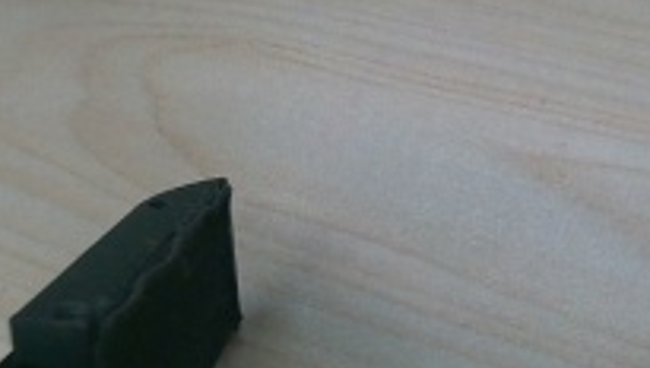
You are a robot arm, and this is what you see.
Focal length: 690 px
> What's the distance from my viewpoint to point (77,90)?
0.135 metres.
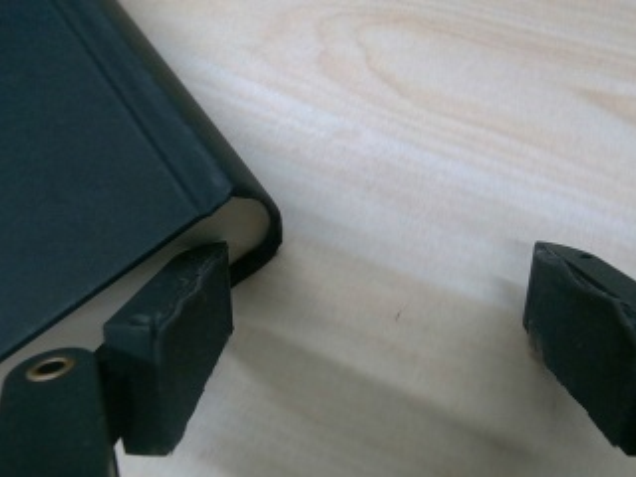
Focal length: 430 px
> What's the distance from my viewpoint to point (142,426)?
0.066 metres.
